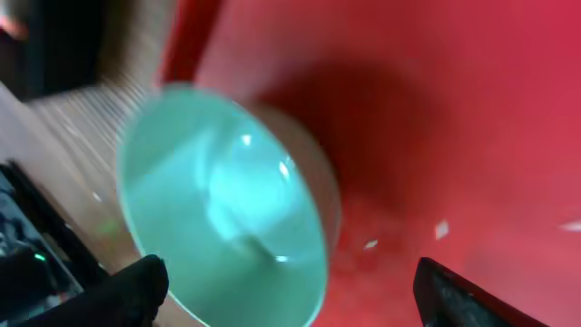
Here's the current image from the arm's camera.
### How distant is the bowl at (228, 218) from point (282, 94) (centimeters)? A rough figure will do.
I get 8 centimeters.

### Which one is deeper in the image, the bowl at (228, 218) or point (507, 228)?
The bowl at (228, 218) is further away.

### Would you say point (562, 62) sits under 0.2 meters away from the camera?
Yes.

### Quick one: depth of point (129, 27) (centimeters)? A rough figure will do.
20 centimeters or so.

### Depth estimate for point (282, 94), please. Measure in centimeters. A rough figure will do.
Point (282, 94) sits about 15 centimeters away.

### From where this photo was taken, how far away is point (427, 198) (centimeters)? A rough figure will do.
Point (427, 198) sits about 13 centimeters away.

